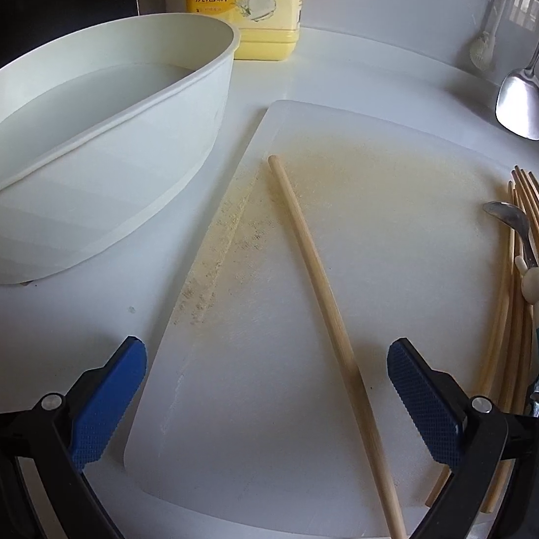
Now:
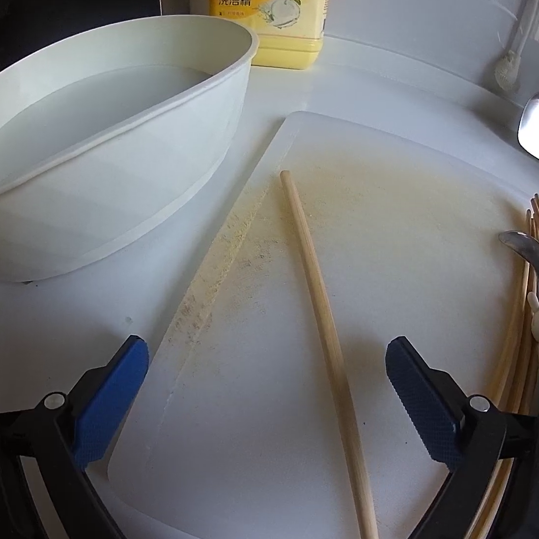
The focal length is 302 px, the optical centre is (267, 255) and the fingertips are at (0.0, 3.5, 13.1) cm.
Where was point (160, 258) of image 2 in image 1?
[159, 246]
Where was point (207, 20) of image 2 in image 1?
[187, 17]
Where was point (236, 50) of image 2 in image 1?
[218, 44]
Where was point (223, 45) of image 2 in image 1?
[204, 40]
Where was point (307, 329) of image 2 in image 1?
[307, 299]
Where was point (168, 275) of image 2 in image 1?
[167, 263]
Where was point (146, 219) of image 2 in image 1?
[144, 208]
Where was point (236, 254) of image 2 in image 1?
[232, 236]
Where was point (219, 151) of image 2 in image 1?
[209, 139]
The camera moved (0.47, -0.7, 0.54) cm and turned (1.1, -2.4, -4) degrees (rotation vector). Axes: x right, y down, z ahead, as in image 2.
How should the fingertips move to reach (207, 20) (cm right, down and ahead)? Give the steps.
In image 1: (187, 17)
Lens distortion: too large to triangulate
Estimated depth ≈ 20.2 cm
Right of the camera ≈ -5.3 cm
Down from the camera ≈ -20.6 cm
Offset = (right, down, depth) - fingertips = (-5.3, -20.6, 20.2) - (0.0, 3.5, 13.1) = (-5.3, -24.1, 7.1) cm
Between the fingers? no
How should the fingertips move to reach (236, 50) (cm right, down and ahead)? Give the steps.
In image 1: (218, 44)
Lens distortion: too large to triangulate
Estimated depth ≈ 18.6 cm
Right of the camera ≈ -2.3 cm
Down from the camera ≈ -15.2 cm
Offset = (right, down, depth) - fingertips = (-2.3, -15.2, 18.6) - (0.0, 3.5, 13.1) = (-2.3, -18.7, 5.5) cm
Between the fingers? no
